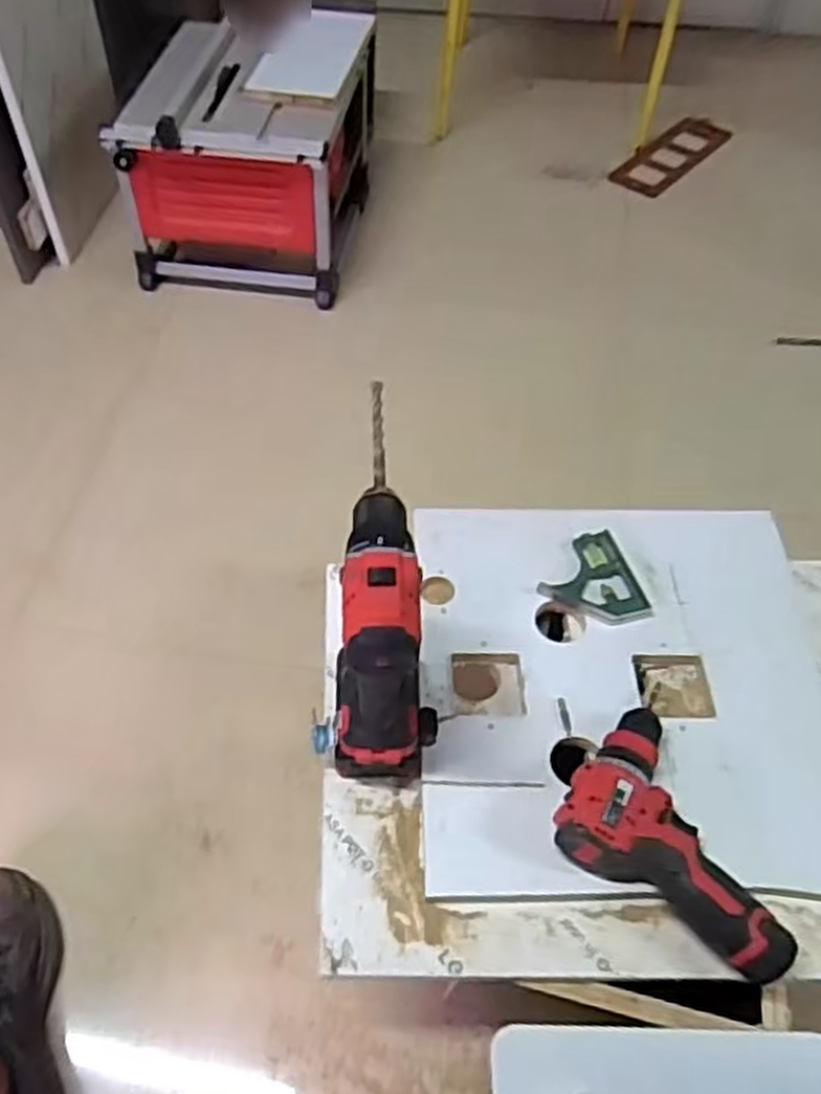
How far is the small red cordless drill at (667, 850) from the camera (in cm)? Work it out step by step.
Edge pixels: (610, 731), (768, 986)
Physical size ≈ 24.7 cm
Apparent size = √((768 - 610)² + (986 - 731)²) = 300 px
Focal length ≈ 830 px
Distance from the camera = focal length · physical size / apparent size = 830 · 24.7 / 300 = 68.3 cm
